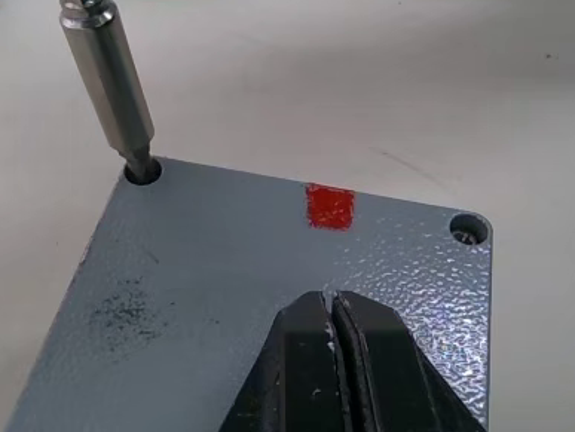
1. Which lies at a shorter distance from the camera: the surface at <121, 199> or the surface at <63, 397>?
The surface at <63, 397>
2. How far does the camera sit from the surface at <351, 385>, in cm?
7.4 centimeters
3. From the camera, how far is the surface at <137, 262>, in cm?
10.5 centimeters
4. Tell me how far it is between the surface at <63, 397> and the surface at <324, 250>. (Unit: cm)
5.2 centimeters
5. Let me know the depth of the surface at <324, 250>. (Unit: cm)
10.9 centimeters
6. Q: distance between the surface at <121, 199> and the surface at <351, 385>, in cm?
6.1 centimeters
